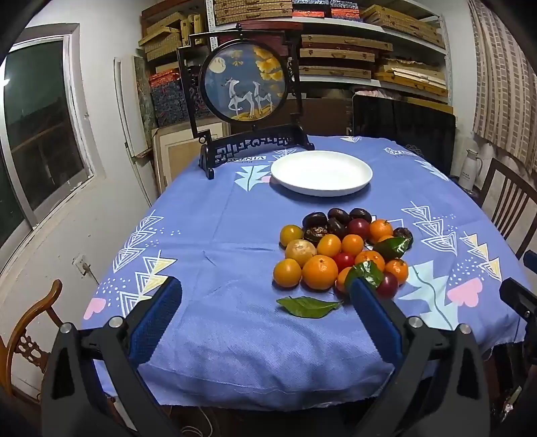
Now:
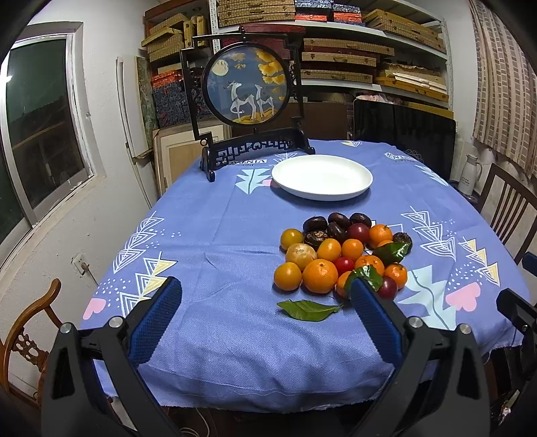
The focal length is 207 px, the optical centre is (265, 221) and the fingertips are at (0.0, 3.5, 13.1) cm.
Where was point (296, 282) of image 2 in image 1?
[295, 279]
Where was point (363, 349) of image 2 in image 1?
[364, 346]
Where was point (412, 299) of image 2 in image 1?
[413, 295]
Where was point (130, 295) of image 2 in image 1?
[130, 295]
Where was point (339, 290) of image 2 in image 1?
[339, 287]
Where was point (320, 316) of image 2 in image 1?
[320, 313]
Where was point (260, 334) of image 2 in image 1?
[260, 332]
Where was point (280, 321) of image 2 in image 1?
[280, 318]
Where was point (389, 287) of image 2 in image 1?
[389, 283]
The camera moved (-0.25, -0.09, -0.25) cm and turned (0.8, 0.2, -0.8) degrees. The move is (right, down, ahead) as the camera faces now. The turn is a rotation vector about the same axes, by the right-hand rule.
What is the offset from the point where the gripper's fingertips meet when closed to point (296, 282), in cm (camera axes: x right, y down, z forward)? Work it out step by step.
Match in image 1: (295, 279)
Lens distortion: small
With the camera's turn undone = (295, 279) rotated by (-0.8, -0.2, 0.8) degrees = (294, 283)
Parallax in x = 294 - 296 = -2 px, too small to triangulate
Depth: about 25.5 cm
Right of the camera: about 3.9 cm
Down from the camera: about 7.8 cm
From the fingertips = (right, down, depth) - fingertips = (3.9, 7.8, 25.5) - (0.0, 3.5, 13.1) = (3.9, 4.3, 12.4) cm
Would closing now pinch that exact spot? no
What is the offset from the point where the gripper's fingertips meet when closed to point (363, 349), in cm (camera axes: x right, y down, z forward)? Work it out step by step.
Match in image 1: (364, 346)
Lens distortion: too large to triangulate
Depth: about 16.7 cm
Right of the camera: about 10.2 cm
Down from the camera: about 13.3 cm
From the fingertips = (right, down, depth) - fingertips = (10.2, 13.3, 16.7) - (0.0, 3.5, 13.1) = (10.2, 9.8, 3.6) cm
Would closing now pinch that exact spot? no
